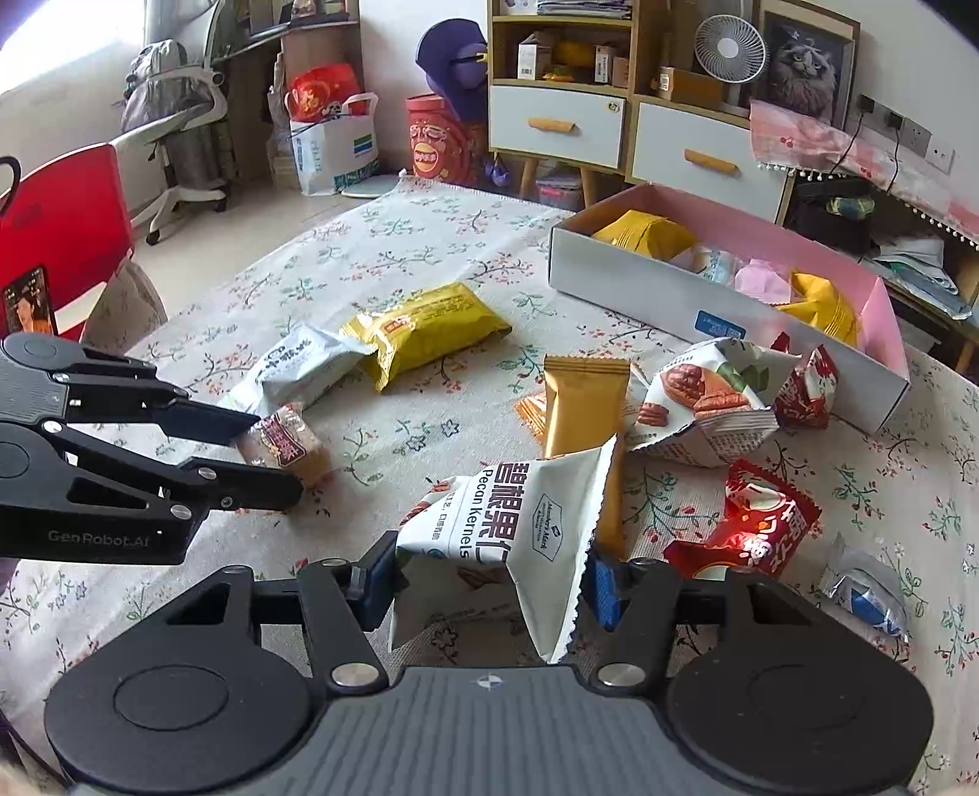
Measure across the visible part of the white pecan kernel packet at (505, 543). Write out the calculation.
Physical size ~ 5.1 cm
Opposite edges: (399, 533), (588, 551)
Size in pixels = sqrt((588 - 399)**2 + (551 - 533)**2) = 190 px
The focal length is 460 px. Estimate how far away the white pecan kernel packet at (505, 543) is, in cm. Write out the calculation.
Depth = focal length * physical size / size in pixels = 460 * 5.1 / 190 = 12.3 cm
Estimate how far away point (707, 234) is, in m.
0.374
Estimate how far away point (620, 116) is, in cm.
82.9
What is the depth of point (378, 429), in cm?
22.3
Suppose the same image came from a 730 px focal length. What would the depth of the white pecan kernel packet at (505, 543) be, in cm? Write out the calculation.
Depth = focal length * physical size / size in pixels = 730 * 5.1 / 190 = 19.6 cm
